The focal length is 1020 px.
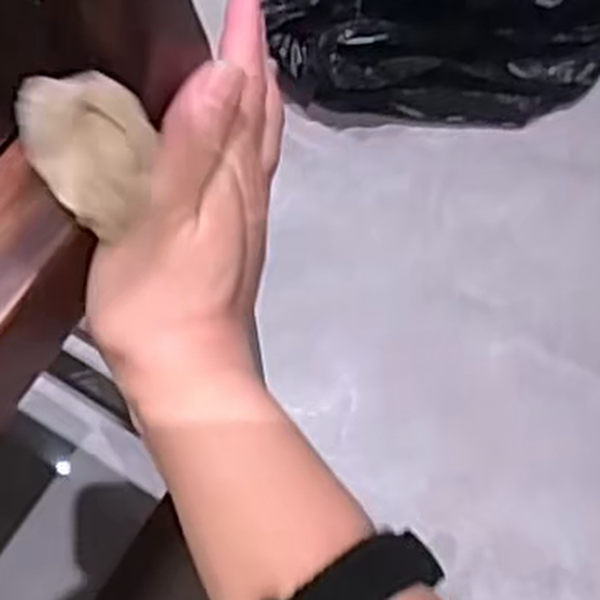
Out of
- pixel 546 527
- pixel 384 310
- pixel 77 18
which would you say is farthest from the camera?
pixel 384 310

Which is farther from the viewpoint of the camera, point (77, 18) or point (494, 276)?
point (494, 276)

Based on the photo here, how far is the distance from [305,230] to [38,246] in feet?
1.775

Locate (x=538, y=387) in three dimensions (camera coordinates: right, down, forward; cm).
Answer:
(18.7, 6.9, 79.4)

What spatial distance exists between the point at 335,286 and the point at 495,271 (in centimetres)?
13.6

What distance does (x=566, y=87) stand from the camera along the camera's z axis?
0.947 metres

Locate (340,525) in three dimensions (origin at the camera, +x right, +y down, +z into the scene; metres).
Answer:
(0.013, 0.070, 0.313)

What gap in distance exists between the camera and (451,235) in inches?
34.30

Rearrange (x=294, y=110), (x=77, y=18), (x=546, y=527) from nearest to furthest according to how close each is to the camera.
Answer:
(x=77, y=18), (x=546, y=527), (x=294, y=110)

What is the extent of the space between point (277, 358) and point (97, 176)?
496mm

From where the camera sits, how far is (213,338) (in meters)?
0.336

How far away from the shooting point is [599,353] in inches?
31.96

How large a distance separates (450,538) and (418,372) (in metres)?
0.138

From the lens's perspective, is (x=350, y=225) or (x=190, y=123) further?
(x=350, y=225)

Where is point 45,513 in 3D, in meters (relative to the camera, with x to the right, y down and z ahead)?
(-0.184, 0.155, 0.726)

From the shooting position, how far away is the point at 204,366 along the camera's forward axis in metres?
0.333

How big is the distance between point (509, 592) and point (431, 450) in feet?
0.396

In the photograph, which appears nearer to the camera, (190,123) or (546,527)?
(190,123)

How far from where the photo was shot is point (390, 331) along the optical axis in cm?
81.9

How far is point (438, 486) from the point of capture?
754mm

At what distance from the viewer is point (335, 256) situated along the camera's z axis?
2.797 feet

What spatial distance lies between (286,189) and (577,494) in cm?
35.1

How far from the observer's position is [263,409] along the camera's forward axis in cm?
33.4
